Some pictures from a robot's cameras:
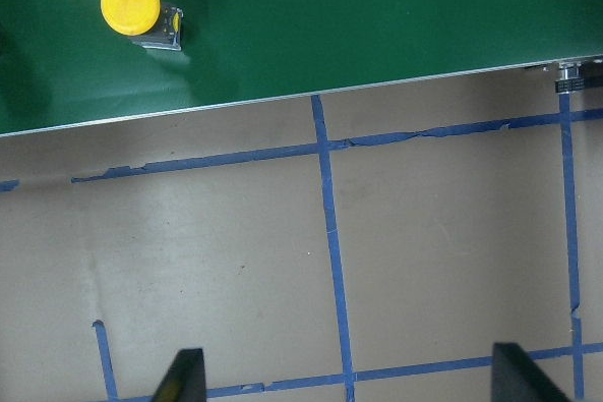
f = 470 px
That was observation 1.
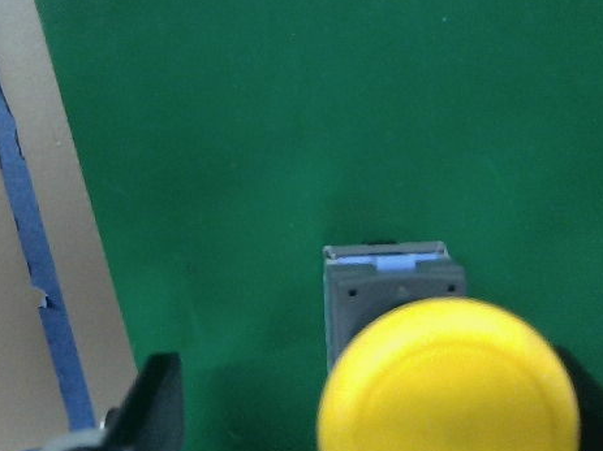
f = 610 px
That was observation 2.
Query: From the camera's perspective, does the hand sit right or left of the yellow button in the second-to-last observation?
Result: right
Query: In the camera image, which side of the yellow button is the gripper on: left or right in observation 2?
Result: left
